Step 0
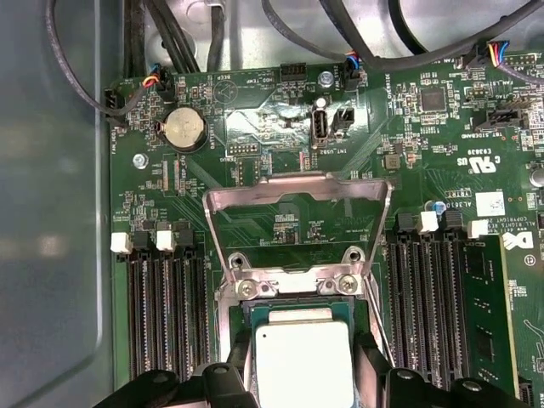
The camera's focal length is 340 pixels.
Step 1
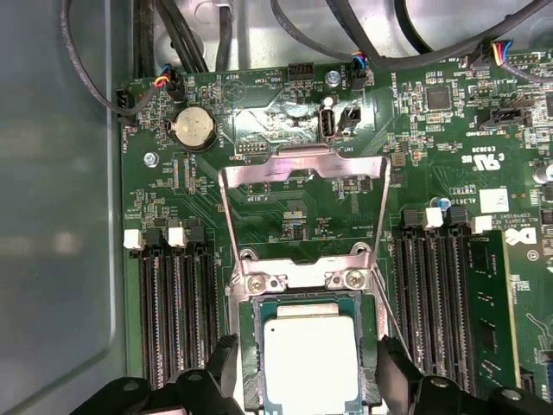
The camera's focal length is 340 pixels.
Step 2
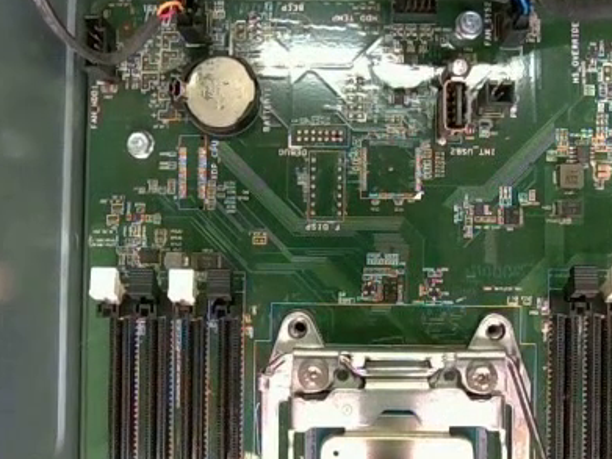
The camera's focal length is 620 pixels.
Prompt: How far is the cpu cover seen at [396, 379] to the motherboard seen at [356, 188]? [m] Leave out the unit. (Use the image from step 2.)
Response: 0.055

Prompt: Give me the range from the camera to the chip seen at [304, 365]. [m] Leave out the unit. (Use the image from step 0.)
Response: 0.148

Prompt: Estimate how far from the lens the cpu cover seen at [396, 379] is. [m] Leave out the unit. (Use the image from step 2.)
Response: 0.167

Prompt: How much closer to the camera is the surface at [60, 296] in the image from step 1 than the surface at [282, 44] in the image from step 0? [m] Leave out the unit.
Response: 0.056

